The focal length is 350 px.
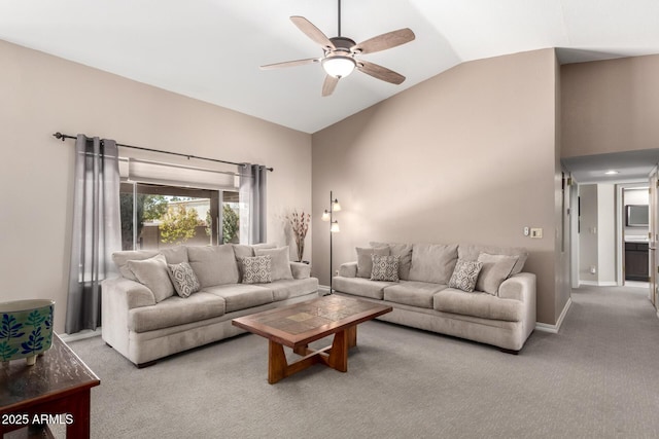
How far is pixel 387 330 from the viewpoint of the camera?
4.08 meters

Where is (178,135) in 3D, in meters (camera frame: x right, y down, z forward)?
(-1.99, -1.11, 4.59)

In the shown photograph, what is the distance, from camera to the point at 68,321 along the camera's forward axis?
11.9 ft

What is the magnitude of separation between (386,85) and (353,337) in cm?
355

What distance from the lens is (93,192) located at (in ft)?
12.4

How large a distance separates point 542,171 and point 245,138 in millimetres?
4081

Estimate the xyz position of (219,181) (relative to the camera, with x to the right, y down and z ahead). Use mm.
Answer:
(-1608, -559, 5109)

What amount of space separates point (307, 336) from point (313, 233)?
398 cm

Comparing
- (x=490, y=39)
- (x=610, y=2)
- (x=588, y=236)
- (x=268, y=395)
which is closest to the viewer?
(x=268, y=395)

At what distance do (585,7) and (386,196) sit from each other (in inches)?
125

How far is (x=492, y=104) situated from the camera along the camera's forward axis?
4.46 metres

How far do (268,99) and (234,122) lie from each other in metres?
0.65

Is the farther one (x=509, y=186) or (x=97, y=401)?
(x=509, y=186)

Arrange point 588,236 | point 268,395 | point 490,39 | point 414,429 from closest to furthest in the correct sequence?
1. point 414,429
2. point 268,395
3. point 490,39
4. point 588,236

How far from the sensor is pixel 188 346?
131 inches

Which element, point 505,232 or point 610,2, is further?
point 505,232

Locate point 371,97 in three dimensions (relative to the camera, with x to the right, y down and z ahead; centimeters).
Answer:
(65, -190, 539)

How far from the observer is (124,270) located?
3650 mm

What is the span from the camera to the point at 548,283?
4082mm

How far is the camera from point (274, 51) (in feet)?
13.1

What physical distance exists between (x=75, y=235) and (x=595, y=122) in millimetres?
6216

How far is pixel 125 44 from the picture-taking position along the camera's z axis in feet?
11.6

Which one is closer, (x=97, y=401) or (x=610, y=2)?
(x=97, y=401)
